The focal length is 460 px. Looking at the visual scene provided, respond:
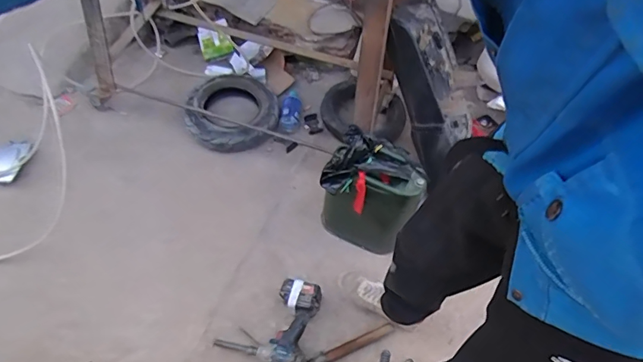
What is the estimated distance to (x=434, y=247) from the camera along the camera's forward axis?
871mm

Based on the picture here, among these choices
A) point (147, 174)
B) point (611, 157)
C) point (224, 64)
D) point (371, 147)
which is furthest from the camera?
point (224, 64)

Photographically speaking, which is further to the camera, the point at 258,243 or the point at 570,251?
the point at 258,243

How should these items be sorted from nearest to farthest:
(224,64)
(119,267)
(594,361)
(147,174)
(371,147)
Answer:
(594,361) < (371,147) < (119,267) < (147,174) < (224,64)

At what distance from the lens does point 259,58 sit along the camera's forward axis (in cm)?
203.6

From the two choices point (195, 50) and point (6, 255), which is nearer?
point (6, 255)

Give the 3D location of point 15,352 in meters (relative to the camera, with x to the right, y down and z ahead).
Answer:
(-0.854, 0.479, 1.305)

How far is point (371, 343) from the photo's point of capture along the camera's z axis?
1367 mm

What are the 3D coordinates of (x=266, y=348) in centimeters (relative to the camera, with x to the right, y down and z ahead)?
(-15.1, 46.2, 126.4)

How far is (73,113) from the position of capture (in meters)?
1.891

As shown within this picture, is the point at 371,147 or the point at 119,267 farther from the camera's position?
the point at 119,267

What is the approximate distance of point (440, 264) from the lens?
2.891 ft

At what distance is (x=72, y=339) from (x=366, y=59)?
117.4 cm

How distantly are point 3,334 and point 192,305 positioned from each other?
52.2cm

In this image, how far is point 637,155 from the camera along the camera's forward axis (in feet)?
0.738

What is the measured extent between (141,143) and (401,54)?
1087mm

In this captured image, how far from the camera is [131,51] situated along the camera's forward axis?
2068 mm

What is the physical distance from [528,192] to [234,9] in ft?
6.841

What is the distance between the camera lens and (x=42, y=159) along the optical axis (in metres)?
1.754

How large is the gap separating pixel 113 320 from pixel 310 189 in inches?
29.51

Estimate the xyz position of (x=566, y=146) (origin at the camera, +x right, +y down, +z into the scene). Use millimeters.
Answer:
(151, -21, 276)

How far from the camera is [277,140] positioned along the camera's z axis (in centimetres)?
182.3

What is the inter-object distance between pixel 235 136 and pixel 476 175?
1.214 metres
